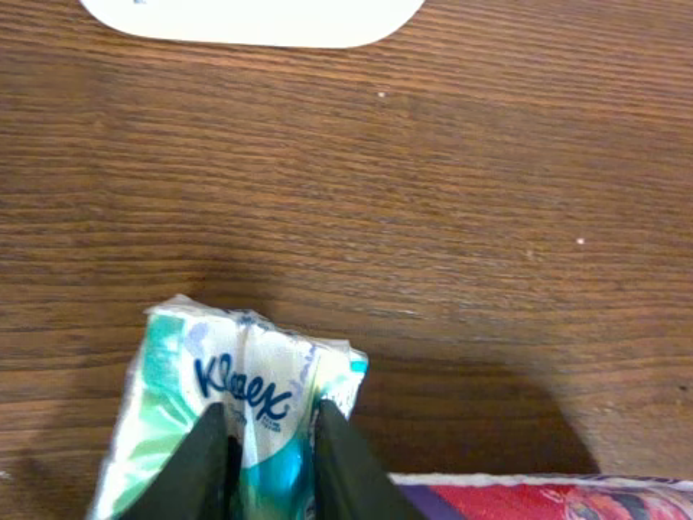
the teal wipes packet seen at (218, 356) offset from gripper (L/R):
left by 1 centimeter
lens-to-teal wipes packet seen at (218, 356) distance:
9 centimeters
